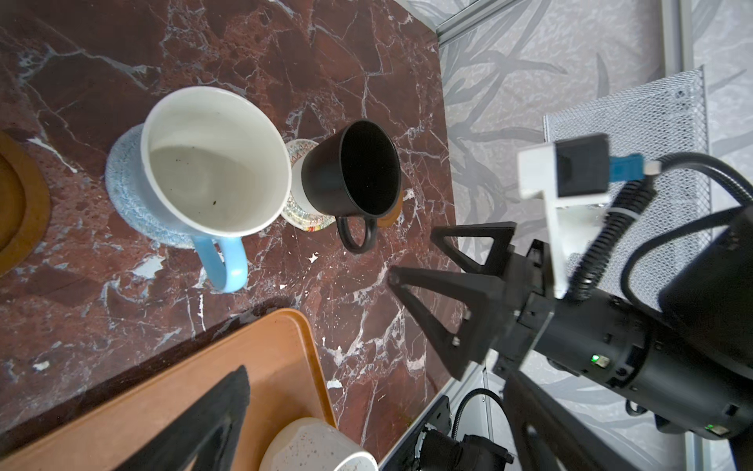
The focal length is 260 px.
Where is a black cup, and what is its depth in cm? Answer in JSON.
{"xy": [351, 167], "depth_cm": 32.5}
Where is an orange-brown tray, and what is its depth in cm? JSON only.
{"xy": [273, 345], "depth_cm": 28.5}
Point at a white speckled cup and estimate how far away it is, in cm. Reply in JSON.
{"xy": [310, 445], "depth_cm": 24.7}
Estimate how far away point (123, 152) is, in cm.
20.3
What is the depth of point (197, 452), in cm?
7.0
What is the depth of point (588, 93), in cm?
50.0
